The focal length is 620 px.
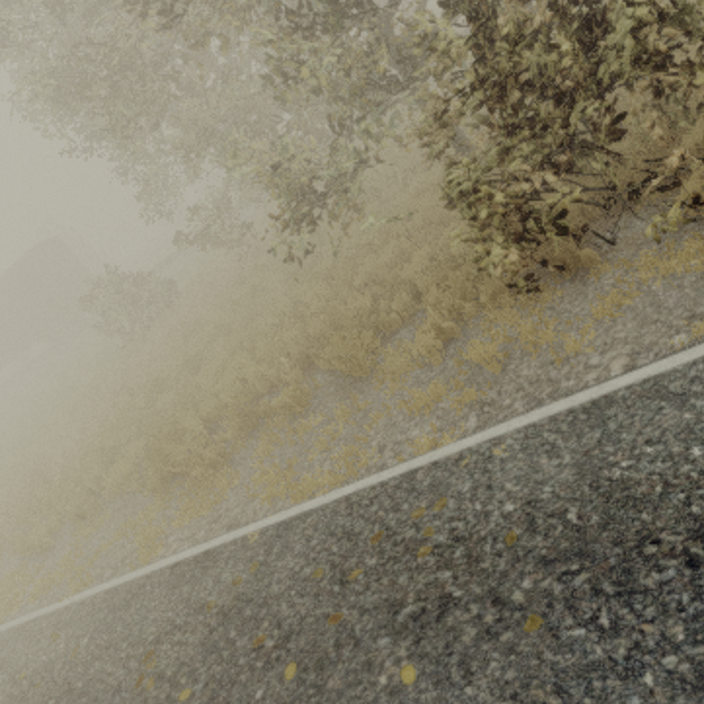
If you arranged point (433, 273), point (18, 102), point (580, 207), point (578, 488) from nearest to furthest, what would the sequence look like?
point (578, 488)
point (580, 207)
point (433, 273)
point (18, 102)

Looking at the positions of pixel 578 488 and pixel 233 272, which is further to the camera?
pixel 233 272

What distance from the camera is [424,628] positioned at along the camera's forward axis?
4.61m

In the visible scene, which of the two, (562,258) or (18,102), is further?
(18,102)

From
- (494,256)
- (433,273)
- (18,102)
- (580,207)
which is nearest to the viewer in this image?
(494,256)

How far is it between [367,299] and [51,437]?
13.1m

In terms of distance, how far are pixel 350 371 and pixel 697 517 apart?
514 centimetres

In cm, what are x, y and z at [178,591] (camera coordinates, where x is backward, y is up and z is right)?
(-726, -274, -202)

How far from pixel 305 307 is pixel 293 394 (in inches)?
147

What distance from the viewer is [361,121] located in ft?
29.3

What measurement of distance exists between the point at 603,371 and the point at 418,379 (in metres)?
2.55

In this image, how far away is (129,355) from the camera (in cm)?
2084

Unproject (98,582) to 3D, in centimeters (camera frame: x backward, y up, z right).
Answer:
(-921, -336, -375)

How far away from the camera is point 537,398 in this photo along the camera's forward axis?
6.08 metres

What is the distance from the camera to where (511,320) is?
735 cm

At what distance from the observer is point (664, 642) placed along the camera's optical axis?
3531 mm

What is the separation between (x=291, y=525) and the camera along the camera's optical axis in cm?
685

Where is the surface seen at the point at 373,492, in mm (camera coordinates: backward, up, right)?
(-6372, -1391, 198)

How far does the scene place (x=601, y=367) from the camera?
19.2ft

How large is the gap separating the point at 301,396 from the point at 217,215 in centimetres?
1071

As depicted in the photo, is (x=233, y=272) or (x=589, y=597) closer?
(x=589, y=597)

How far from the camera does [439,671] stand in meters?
4.26

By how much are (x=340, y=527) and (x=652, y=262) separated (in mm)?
4151
